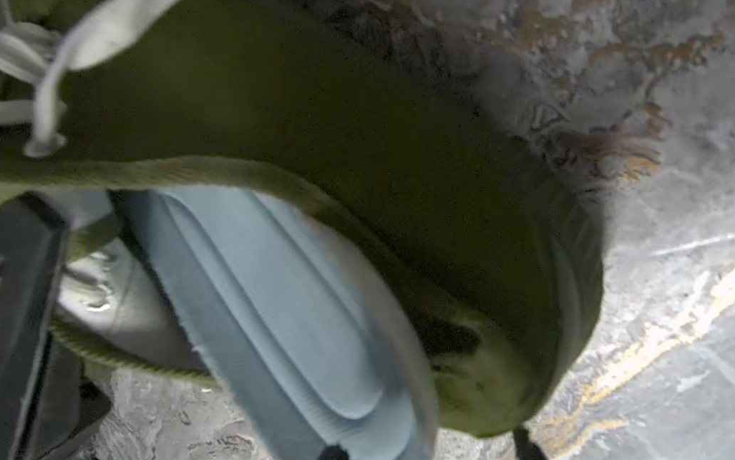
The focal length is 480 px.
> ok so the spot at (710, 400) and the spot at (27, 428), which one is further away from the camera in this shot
the spot at (27, 428)
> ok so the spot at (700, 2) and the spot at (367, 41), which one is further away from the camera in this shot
the spot at (367, 41)
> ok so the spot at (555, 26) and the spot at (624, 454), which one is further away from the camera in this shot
the spot at (624, 454)
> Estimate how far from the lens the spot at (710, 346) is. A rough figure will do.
13 centimeters
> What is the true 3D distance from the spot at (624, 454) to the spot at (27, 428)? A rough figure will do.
19 centimeters
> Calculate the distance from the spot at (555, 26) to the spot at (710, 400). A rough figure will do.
11 centimeters
